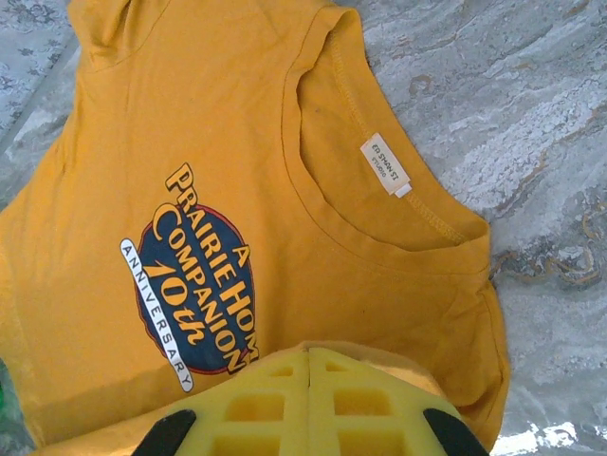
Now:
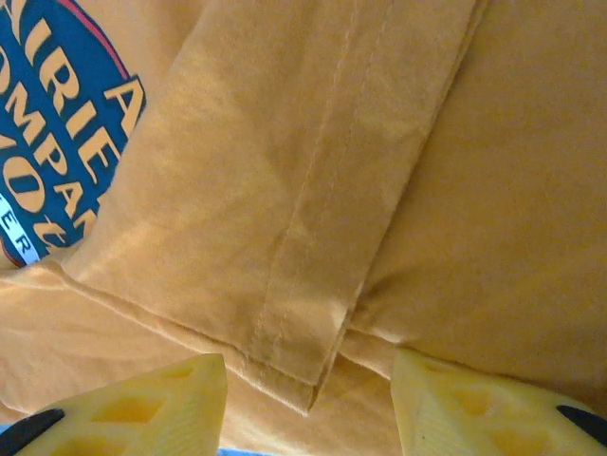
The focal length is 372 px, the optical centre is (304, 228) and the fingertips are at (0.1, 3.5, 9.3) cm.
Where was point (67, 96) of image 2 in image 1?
[214, 250]
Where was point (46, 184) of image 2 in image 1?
[189, 290]
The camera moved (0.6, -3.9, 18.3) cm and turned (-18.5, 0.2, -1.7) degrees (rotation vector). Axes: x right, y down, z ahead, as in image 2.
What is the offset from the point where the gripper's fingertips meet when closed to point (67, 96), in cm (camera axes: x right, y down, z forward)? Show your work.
Match in image 1: (214, 250)
Lens distortion: small
With the camera's turn undone = (214, 250) rotated by (18.5, -0.2, 1.7) degrees = (211, 125)
Parallax in x = 211 - 67 = 144 px
Pixels from centre = 211 - 304 = -93 px
Depth = (focal length × move right - pixels from centre × move ahead) / parallax = (372 × 0.6 - (-93) × 18.3) / 144 = (223.2 - (-1701.9)) / 144 = 1925.1 / 144 = 13.4 cm
Right of the camera ≈ -8.7 cm
Down from the camera ≈ -4.8 cm
Offset = (right, down, depth) - fingertips = (-8.7, -4.8, 13.4) - (0.1, 3.5, 9.3) = (-8.8, -8.3, 4.1) cm
Between the fingers? no
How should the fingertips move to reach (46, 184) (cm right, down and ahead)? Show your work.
Match in image 1: (189, 290)
Lens distortion: small
With the camera's turn undone = (189, 290) rotated by (18.5, -0.2, 1.7) degrees = (188, 165)
Parallax in x = 188 - 46 = 142 px
Pixels from centre = 188 - 304 = -116 px
Depth = (focal length × move right - pixels from centre × move ahead) / parallax = (372 × 0.6 - (-116) × 18.3) / 142 = (223.2 - (-2122.8)) / 142 = 2346 / 142 = 16.5 cm
Right of the camera ≈ -11.6 cm
Down from the camera ≈ -2.0 cm
Offset = (right, down, depth) - fingertips = (-11.6, -2.0, 16.5) - (0.1, 3.5, 9.3) = (-11.7, -5.5, 7.2) cm
Between the fingers? no
